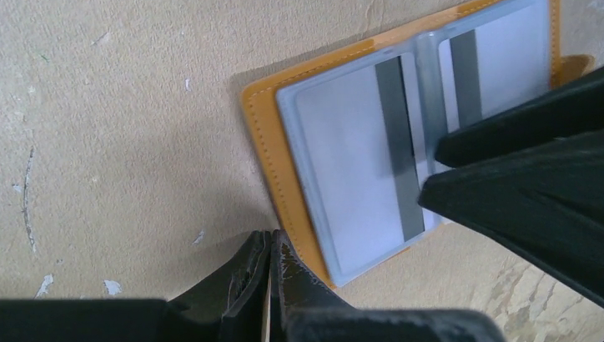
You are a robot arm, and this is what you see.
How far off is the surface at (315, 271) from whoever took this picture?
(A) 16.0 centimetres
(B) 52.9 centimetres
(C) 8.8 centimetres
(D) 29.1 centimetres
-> A
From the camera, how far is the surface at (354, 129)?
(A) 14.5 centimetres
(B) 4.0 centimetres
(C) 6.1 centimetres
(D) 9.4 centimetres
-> A
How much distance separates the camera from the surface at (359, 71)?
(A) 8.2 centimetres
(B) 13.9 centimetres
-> B
